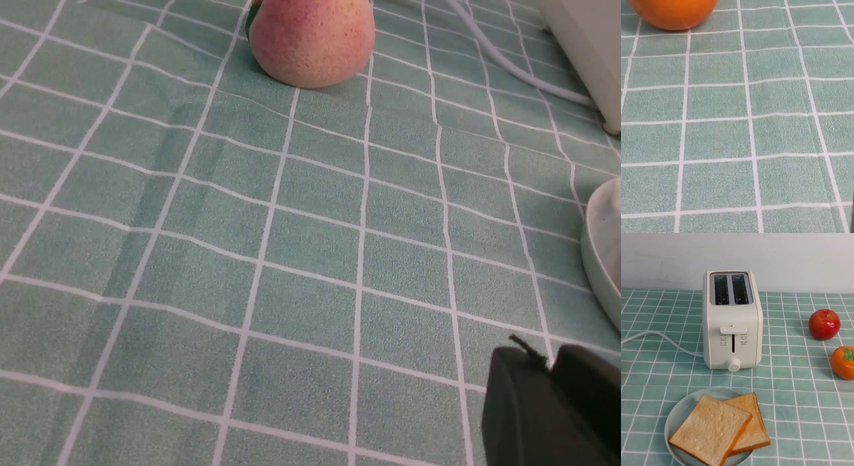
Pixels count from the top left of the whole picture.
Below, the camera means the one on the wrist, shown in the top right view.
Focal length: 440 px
Now determine: point (689,9) or point (783,204), which is farther from the camera? Point (689,9)
What's the distance from my viewpoint to point (813,90)? Give it in mm. No need to be exact. ~362 mm
Determine whether point (673,18) is positioned at a distance of less than 730 mm from the camera. Yes
